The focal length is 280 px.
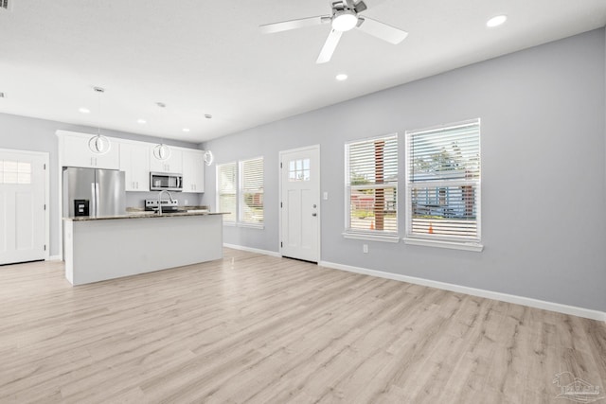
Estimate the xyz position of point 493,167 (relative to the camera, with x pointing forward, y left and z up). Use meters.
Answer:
(3.27, -2.21, 0.39)

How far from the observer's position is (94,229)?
4.00m

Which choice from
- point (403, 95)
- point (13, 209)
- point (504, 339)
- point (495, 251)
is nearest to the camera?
point (504, 339)

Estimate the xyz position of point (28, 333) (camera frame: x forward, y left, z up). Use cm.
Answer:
(244, 237, -114)

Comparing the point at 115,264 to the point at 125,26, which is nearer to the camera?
the point at 125,26

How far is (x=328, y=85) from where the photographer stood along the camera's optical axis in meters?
4.07

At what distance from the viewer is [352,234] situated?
455 centimetres

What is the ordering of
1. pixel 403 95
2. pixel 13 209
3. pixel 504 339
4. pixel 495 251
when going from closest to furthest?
pixel 504 339 < pixel 495 251 < pixel 403 95 < pixel 13 209

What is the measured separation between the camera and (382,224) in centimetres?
425

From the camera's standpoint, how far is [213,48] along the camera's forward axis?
3.06 metres

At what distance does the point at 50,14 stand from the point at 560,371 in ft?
15.9

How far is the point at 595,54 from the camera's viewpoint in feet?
8.98

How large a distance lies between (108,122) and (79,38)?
344 centimetres

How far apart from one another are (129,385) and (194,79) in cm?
351

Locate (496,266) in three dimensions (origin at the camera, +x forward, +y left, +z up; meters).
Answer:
(3.25, -2.23, -0.74)

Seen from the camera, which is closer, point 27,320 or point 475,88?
point 27,320

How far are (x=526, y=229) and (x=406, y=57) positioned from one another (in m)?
2.34

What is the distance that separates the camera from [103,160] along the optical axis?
600cm

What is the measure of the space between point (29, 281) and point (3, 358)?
2.64 metres

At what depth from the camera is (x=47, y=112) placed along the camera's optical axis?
504cm

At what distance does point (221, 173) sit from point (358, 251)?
14.3 ft

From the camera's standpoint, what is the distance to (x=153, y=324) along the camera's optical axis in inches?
104

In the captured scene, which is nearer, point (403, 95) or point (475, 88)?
point (475, 88)
